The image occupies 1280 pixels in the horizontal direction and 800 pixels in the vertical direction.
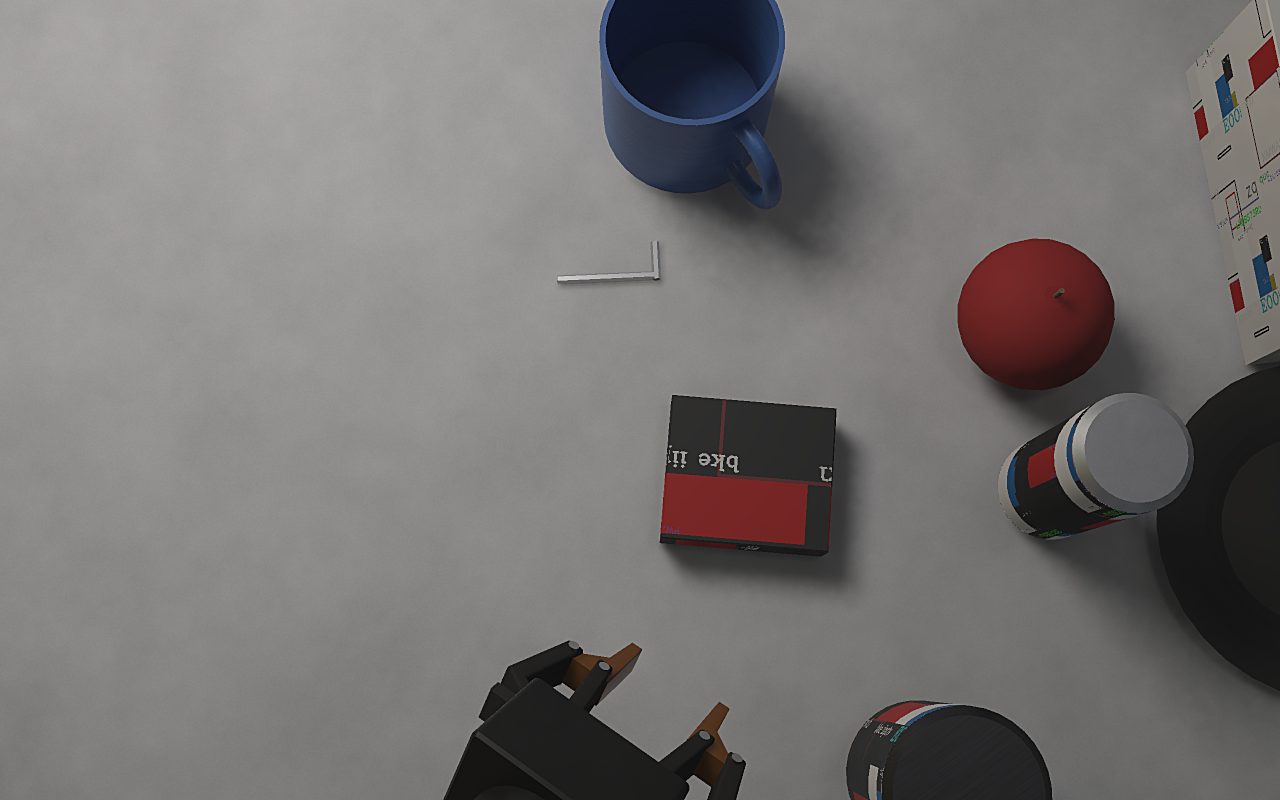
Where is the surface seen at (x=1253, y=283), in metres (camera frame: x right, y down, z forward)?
(0.321, -0.061, 0.722)

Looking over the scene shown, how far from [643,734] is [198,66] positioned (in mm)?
441

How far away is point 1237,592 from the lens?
71.2cm

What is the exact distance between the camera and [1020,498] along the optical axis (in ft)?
2.257

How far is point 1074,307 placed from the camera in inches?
26.57

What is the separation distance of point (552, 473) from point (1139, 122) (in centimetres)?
38.0

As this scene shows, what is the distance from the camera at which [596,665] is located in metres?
0.547

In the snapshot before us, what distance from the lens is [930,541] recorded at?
723 millimetres

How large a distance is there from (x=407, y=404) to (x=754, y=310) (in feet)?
0.634

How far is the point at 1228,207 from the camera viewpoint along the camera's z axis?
0.741m

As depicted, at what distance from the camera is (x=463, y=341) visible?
74.3cm

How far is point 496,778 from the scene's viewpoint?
46.8 centimetres

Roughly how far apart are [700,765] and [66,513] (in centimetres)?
38.4

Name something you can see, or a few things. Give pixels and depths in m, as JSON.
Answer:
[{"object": "mug", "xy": [692, 82], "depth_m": 0.768}, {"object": "box", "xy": [748, 476], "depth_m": 0.701}]

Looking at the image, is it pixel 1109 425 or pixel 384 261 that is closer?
pixel 1109 425

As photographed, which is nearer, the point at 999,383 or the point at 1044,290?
the point at 1044,290

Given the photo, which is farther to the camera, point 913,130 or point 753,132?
point 913,130

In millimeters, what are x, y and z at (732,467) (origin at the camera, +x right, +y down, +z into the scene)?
(47, 34, 701)
